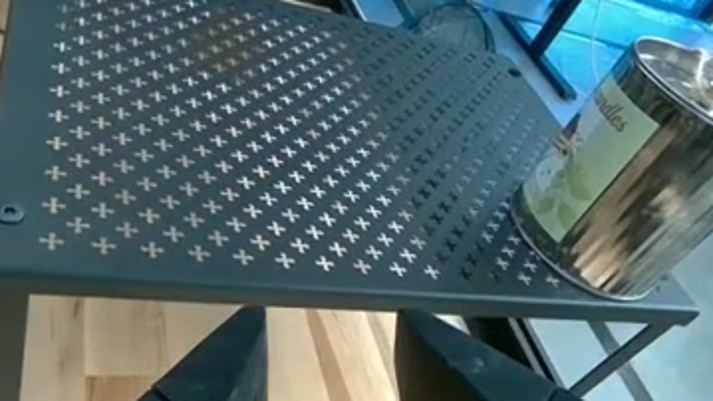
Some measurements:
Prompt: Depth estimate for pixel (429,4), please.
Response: 322.9 centimeters

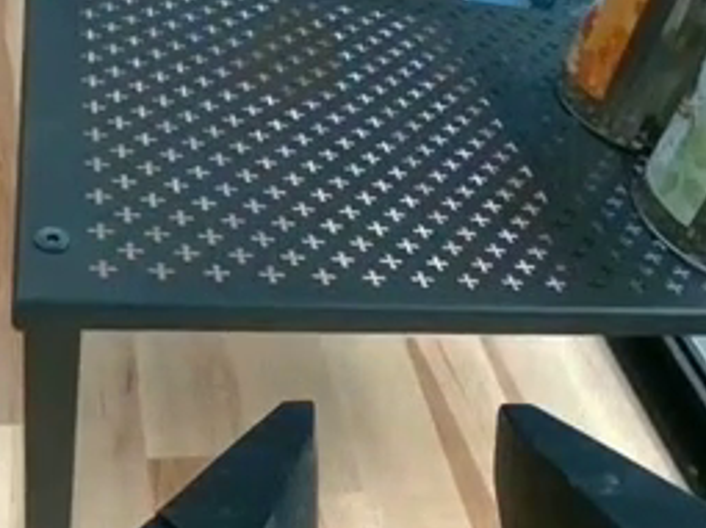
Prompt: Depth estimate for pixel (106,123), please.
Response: 29.8 centimeters

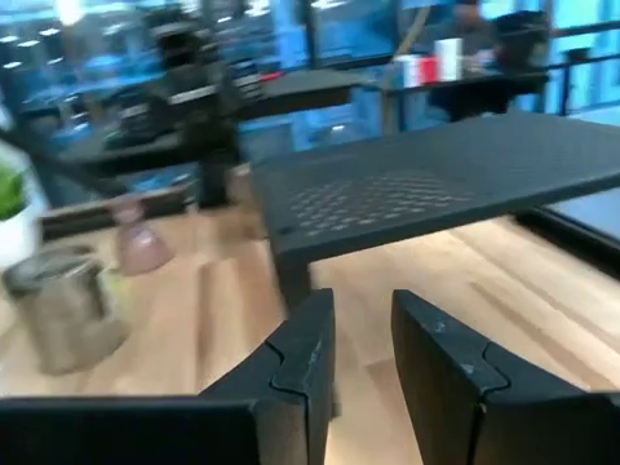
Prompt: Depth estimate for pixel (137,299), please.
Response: 48.4 centimeters

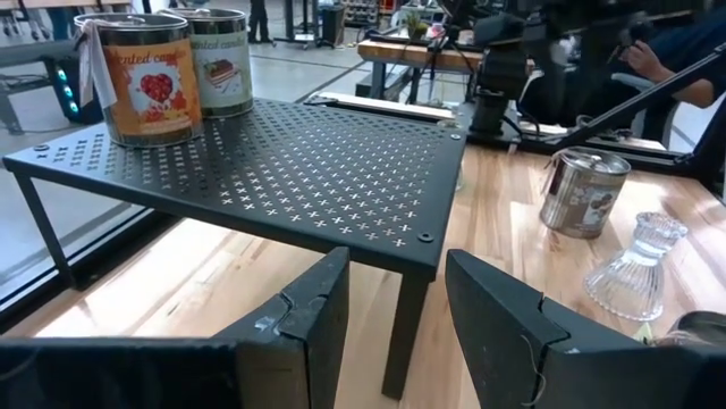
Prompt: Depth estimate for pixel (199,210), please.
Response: 23.0 centimeters

